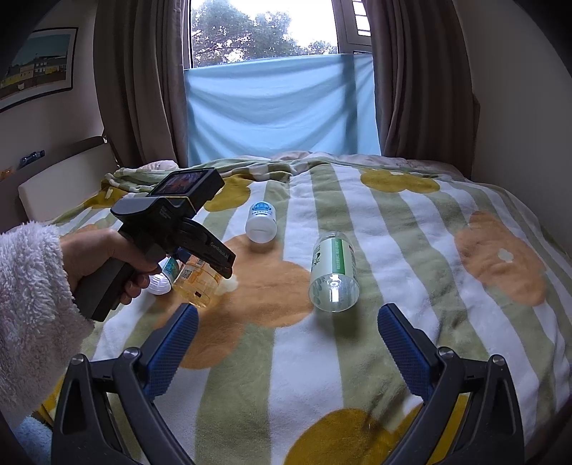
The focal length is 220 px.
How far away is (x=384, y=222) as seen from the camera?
0.413 meters

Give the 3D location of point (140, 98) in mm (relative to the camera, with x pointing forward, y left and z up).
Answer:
(713, 712, 703)

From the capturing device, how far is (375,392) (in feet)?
0.535

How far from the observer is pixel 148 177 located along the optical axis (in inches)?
27.92

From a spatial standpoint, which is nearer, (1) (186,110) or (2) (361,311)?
(2) (361,311)

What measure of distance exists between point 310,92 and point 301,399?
1.168m

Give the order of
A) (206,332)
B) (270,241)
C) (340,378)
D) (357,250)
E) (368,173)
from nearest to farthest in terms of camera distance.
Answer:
(340,378) → (206,332) → (357,250) → (270,241) → (368,173)

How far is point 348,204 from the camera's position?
47.1cm

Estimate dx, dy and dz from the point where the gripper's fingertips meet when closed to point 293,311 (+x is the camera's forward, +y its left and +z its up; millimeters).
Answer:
(135, -6, -48)

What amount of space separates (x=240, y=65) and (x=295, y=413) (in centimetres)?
127.2

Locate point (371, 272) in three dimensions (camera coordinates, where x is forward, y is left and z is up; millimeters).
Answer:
(310, -125, -43)

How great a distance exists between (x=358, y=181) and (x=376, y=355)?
451mm

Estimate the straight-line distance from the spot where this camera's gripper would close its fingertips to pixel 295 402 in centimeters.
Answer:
11.8

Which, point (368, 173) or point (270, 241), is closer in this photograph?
point (270, 241)

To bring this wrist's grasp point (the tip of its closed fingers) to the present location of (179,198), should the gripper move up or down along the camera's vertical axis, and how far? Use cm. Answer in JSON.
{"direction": "up", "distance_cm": 8.0}

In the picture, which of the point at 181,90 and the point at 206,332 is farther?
the point at 181,90

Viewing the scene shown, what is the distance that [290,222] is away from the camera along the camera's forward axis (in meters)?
0.454

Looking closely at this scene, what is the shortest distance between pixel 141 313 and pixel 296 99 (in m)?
1.088

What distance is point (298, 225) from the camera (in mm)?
439

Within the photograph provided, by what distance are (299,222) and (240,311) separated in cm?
23.8

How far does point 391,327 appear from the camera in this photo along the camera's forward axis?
98 millimetres

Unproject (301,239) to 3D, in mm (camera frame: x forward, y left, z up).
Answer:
(397, -26, 6)

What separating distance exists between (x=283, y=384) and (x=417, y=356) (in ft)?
0.520

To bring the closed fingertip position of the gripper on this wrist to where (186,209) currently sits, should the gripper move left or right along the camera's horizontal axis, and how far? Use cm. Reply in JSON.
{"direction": "left", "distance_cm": 9.8}

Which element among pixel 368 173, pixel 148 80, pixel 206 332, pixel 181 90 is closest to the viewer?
pixel 206 332

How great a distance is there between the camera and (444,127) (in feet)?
2.525

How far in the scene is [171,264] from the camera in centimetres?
31.8
